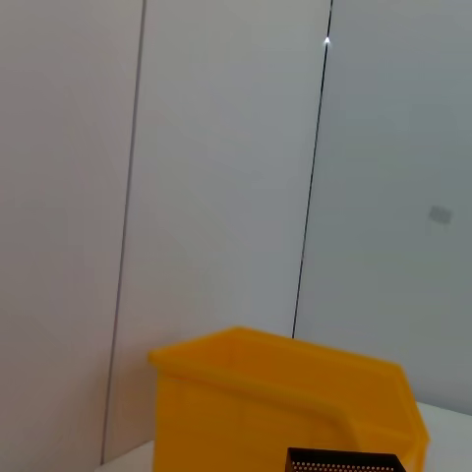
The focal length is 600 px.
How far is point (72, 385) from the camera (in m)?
0.50
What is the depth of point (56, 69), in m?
0.44
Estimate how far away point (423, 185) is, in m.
0.84
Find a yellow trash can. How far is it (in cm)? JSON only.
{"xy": [286, 403], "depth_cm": 45.2}
